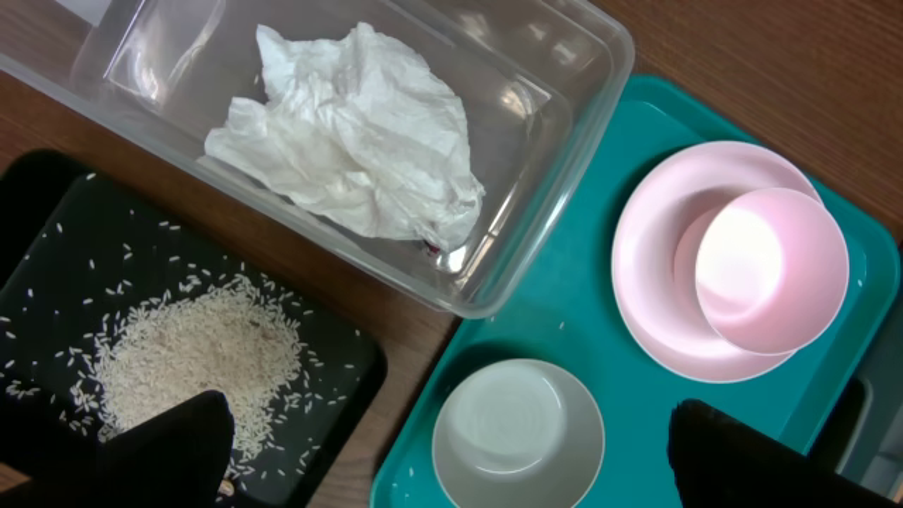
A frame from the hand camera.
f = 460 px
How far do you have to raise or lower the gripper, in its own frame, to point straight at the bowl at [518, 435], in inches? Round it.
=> Down: 8 inches
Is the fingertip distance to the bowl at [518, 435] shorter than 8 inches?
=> No
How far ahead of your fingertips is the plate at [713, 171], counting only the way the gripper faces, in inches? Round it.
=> 11 inches
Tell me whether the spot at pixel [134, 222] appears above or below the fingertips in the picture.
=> Above
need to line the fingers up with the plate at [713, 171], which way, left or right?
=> Right
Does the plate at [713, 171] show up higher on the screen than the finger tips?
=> Yes
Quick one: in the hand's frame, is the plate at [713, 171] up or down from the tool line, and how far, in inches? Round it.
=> Down: 1 inch
